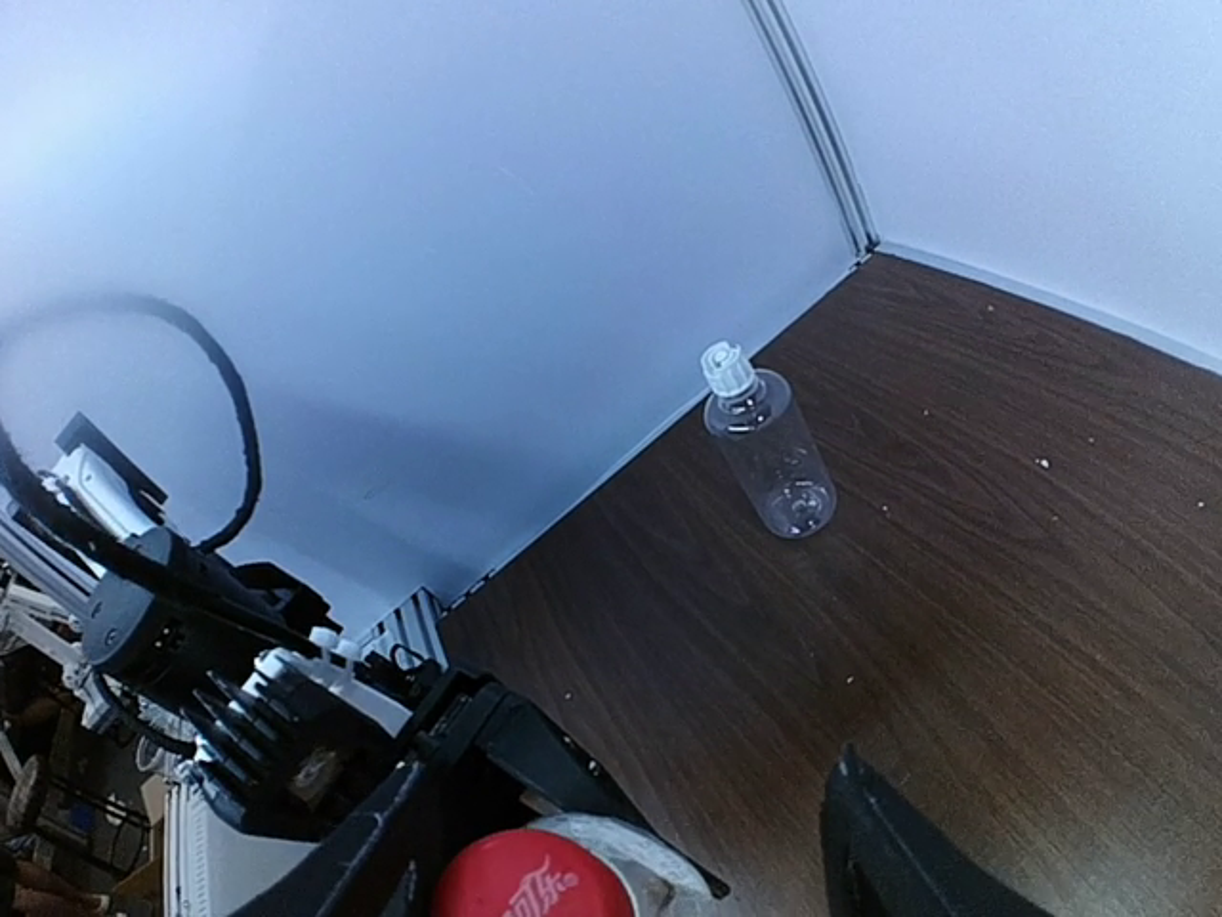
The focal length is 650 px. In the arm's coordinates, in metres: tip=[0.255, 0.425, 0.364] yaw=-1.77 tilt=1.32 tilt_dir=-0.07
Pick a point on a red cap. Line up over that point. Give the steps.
Red cap: at (524, 870)
Where the gripper would land: below the picture
Gap right in the picture ~ -0.012 m
Gap up in the picture ~ -0.013 m, after correcting for the viewing angle (in raw pixels, the point is above the landing spot)
Picture right, in the arm's axes = (cos(yaw), sin(yaw)) = (cos(-1.77), sin(-1.77)) = (-0.198, -0.980)
Picture up, in the arm's axes = (-sin(yaw), cos(yaw)) = (0.980, -0.198)
Move = gap right * picture right + gap up * picture up = -0.012 * (-0.198, -0.980) + (-0.013) * (0.980, -0.198) = (-0.010, 0.014) m
New position = tip + move = (0.255, 0.425) + (-0.010, 0.014) = (0.245, 0.439) m
Distance to move = sqrt((-0.010)**2 + 0.014**2) = 0.017 m
Already lined up (within 0.02 m)? 0.017 < 0.02, so yes
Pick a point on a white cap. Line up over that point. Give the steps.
White cap: at (728, 371)
Where the gripper would land: below the picture
Gap right in the picture ~ -0.003 m
Gap up in the picture ~ 0.335 m
Picture right, in the arm's axes = (cos(yaw), sin(yaw)) = (cos(-1.77), sin(-1.77)) = (-0.198, -0.980)
Picture up, in the arm's axes = (-sin(yaw), cos(yaw)) = (0.980, -0.198)
Move = gap right * picture right + gap up * picture up = -0.003 * (-0.198, -0.980) + 0.335 * (0.980, -0.198) = (0.329, -0.063) m
New position = tip + move = (0.255, 0.425) + (0.329, -0.063) = (0.584, 0.362) m
Distance to move = sqrt(0.329**2 + (-0.063)**2) = 0.335 m
Already lined up (within 0.02 m)? 0.335 >= 0.02, so no
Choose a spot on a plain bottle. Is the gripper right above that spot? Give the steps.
Plain bottle: at (753, 419)
Where the gripper would land: below the picture
Gap right in the picture ~ -0.003 m
Gap up in the picture ~ 0.326 m
Picture right, in the arm's axes = (cos(yaw), sin(yaw)) = (cos(-1.77), sin(-1.77)) = (-0.198, -0.980)
Picture up, in the arm's axes = (-sin(yaw), cos(yaw)) = (0.980, -0.198)
Move = gap right * picture right + gap up * picture up = -0.003 * (-0.198, -0.980) + 0.326 * (0.980, -0.198) = (0.320, -0.062) m
New position = tip + move = (0.255, 0.425) + (0.320, -0.062) = (0.575, 0.363) m
Distance to move = sqrt(0.320**2 + (-0.062)**2) = 0.326 m
Lined up (within 0.02 m)? 0.326 >= 0.02, so no
